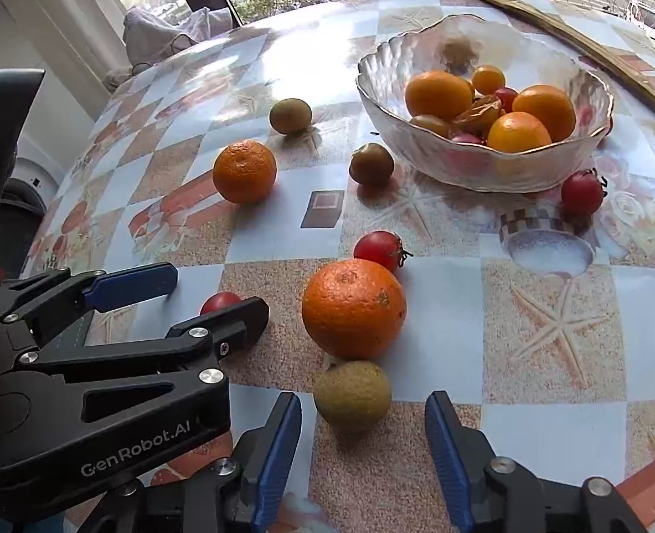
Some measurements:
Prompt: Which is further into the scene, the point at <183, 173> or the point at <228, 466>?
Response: point at <183, 173>

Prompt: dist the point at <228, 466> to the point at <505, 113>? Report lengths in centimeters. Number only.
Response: 19.0

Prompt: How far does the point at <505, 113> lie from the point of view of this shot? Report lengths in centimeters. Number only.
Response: 14.6

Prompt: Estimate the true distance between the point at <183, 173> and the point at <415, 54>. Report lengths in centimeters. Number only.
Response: 18.5

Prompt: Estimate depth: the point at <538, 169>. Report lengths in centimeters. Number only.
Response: 11.3

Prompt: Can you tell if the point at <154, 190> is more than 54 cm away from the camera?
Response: No

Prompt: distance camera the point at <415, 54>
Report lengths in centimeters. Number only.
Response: 17.5

